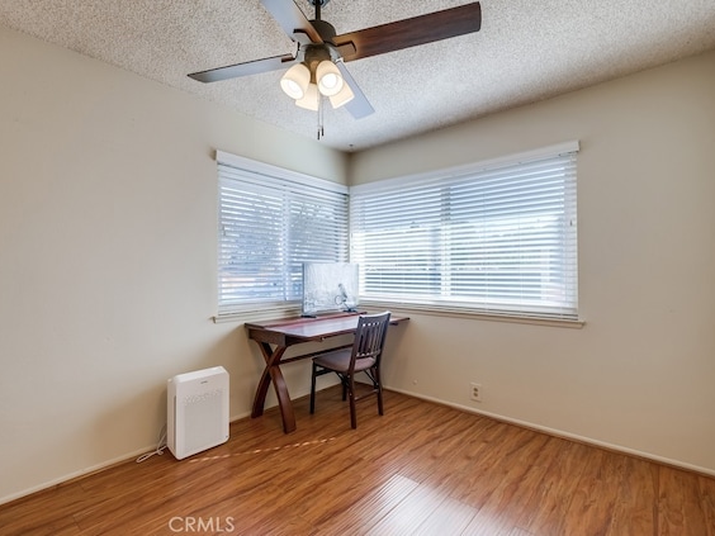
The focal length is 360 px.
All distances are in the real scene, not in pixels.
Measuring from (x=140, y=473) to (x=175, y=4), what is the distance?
2.59m

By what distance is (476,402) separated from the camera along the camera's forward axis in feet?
10.0

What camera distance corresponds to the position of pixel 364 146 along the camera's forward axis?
377cm

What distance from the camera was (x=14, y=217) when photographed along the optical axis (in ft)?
6.41

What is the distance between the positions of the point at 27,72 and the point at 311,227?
7.32 feet

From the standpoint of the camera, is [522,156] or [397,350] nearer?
[522,156]

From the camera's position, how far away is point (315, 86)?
1724 mm

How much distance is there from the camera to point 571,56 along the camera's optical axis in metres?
2.19

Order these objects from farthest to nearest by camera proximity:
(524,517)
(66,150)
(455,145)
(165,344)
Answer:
1. (455,145)
2. (165,344)
3. (66,150)
4. (524,517)

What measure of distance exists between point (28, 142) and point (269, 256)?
1727mm

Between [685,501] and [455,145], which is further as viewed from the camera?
[455,145]

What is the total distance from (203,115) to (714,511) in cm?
391

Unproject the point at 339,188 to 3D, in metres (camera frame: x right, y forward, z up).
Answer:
(-0.19, 3.88, 0.85)

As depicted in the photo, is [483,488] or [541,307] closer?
[483,488]

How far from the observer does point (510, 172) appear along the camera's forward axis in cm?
290

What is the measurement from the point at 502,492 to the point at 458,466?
1.02 feet

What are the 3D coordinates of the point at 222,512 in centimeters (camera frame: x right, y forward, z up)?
(-68, 184, -124)

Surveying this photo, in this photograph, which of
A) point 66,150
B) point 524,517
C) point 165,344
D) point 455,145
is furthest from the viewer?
point 455,145

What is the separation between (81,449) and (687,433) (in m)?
3.64

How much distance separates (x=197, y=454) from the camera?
2.40 meters

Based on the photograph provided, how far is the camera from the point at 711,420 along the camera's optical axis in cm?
214

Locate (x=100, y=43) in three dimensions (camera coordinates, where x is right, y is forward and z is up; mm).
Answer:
(-1471, 2085, 1287)

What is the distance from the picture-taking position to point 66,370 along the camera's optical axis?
2.11 metres
